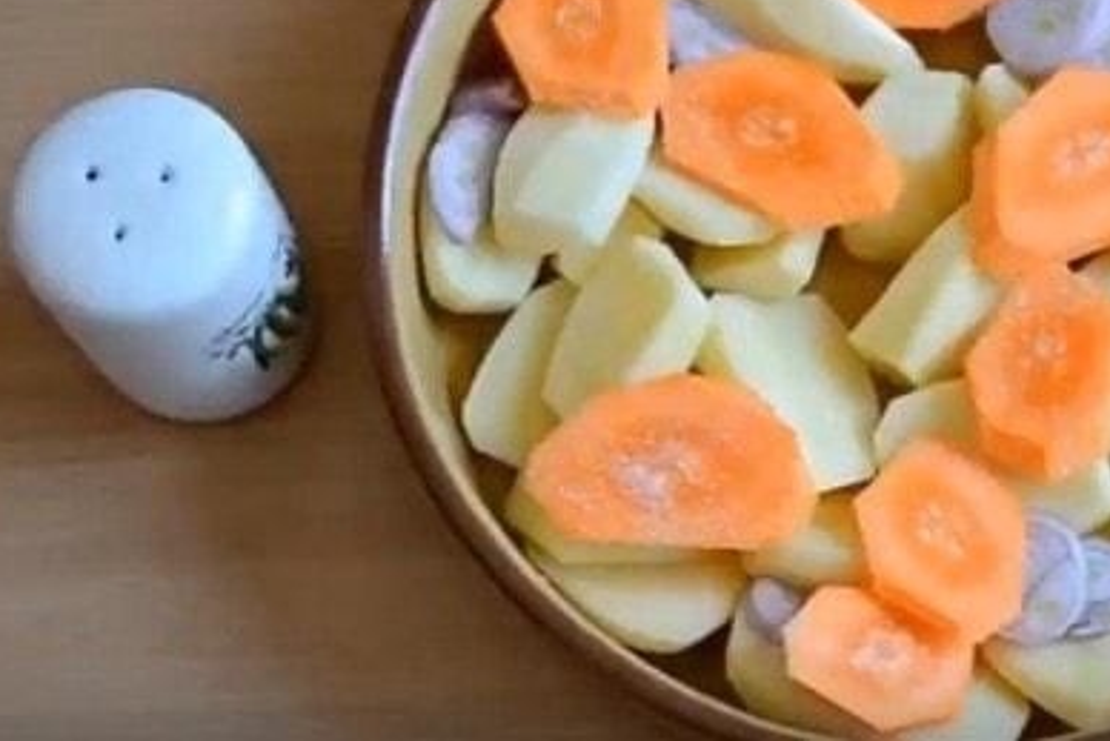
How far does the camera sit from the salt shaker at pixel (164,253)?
around 88.4 cm

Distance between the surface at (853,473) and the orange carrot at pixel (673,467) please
around 4.1 cm

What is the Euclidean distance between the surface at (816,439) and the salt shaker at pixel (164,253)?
around 14.0 cm

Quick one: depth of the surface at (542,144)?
around 92.5 cm

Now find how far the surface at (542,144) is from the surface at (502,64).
around 3.1 cm

